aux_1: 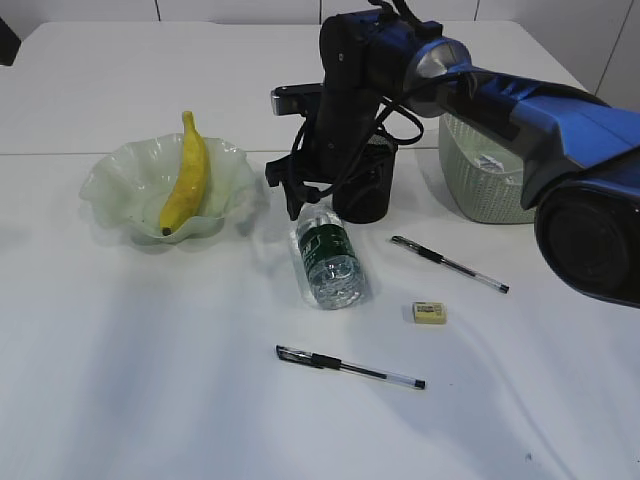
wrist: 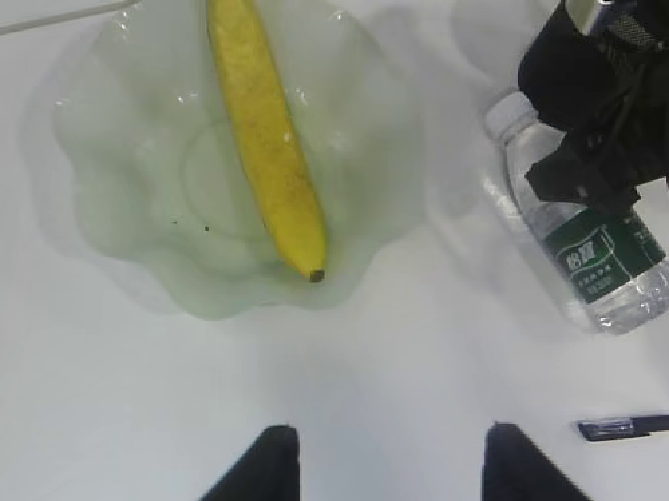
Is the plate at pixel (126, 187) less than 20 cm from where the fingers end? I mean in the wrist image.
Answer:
No.
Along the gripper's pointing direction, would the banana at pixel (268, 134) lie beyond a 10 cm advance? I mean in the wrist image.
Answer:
Yes.
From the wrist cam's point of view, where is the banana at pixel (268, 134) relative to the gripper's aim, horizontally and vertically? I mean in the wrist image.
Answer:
8 cm left, 2 cm up.
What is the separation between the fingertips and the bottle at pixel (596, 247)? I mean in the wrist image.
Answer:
34 cm.
